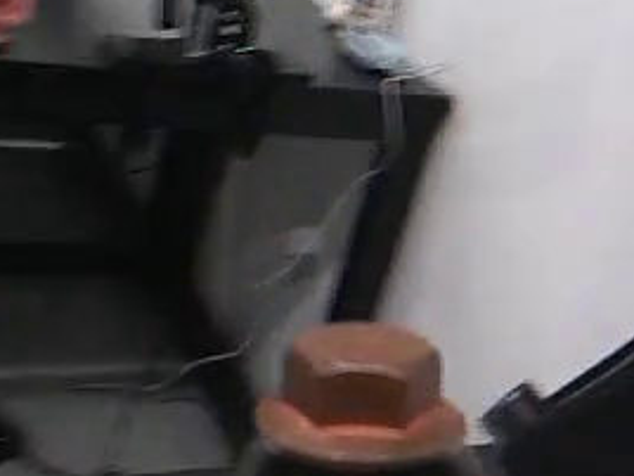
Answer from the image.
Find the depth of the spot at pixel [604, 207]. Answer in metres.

The estimated depth of the spot at pixel [604, 207] from the camera is 1.249 metres.

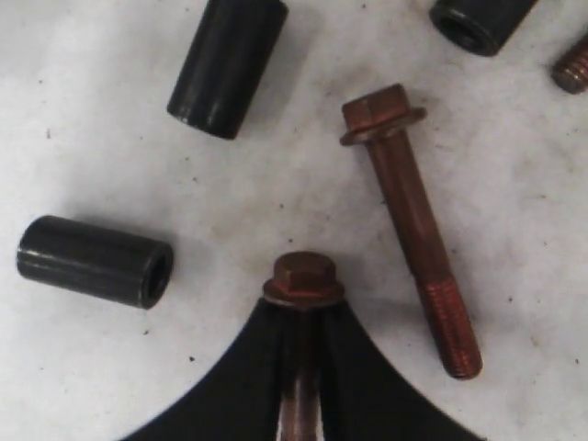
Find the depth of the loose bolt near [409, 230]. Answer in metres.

The estimated depth of the loose bolt near [409, 230] from the camera is 0.109 metres.

